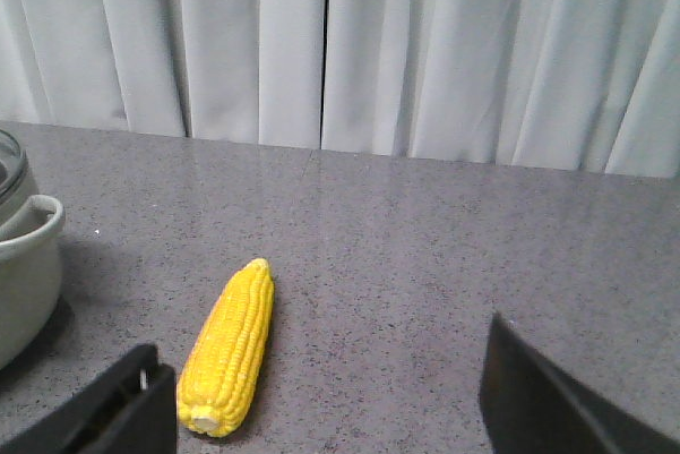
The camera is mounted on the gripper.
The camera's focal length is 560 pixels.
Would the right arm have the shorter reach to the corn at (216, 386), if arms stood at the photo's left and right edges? No.
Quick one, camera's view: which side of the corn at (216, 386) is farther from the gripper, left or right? Left.
